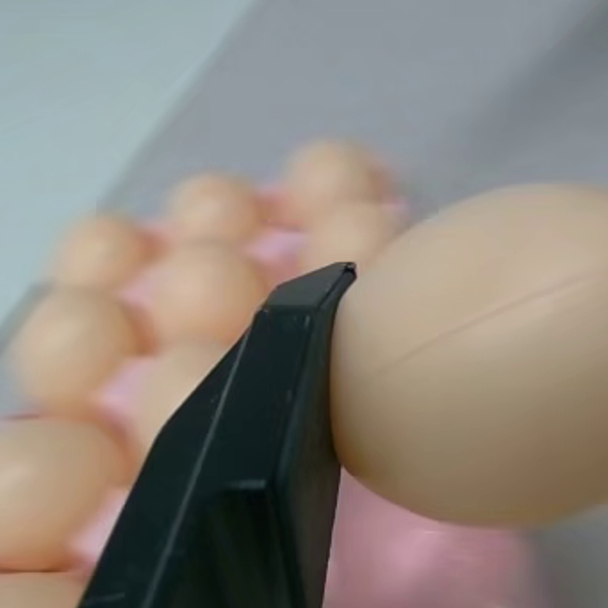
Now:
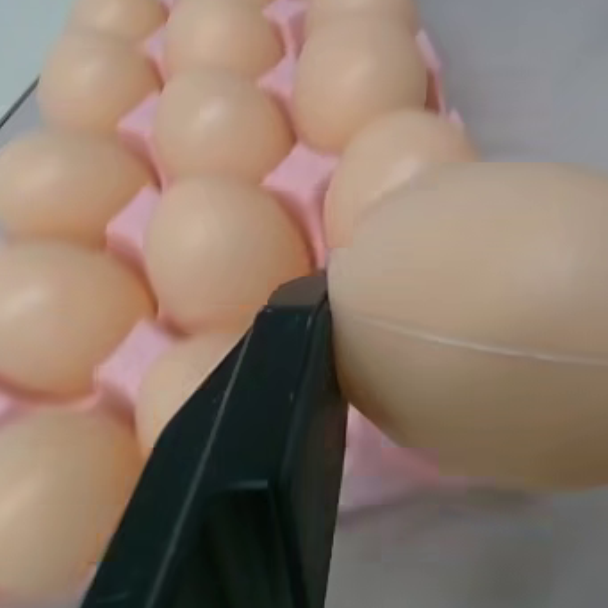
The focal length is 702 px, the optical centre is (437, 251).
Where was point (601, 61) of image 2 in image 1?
out of view
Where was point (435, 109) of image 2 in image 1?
hidden
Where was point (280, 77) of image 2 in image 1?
hidden
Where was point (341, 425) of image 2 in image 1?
on the gripper
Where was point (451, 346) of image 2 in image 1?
moved
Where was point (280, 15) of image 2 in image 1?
[268, 250]
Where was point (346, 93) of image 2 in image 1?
hidden
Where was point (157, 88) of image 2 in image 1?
[139, 347]
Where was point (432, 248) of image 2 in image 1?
moved
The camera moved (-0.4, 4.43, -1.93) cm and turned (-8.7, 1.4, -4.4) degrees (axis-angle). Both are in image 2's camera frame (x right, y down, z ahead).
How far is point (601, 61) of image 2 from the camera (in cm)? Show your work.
Match in image 1: out of view, so can't triangulate
Depth ≈ 25.8 cm
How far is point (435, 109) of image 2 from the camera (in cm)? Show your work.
Match in image 1: hidden, so can't triangulate
Depth ≈ 21.4 cm
